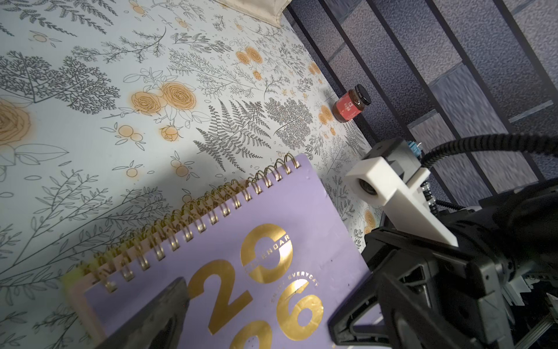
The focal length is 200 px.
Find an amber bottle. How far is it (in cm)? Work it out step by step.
Location: (351, 103)
Opposite edges: (343, 95), (359, 113)
Span in pixels = sqrt((359 - 343)**2 + (113 - 95)**2) = 24 px
Real span ~ 5.9 cm
Depth = focal length * real span / span in pixels = 200 * 5.9 / 24 = 49.2 cm
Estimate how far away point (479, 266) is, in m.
0.127
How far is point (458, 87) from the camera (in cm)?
51.1
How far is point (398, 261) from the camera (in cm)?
15.6
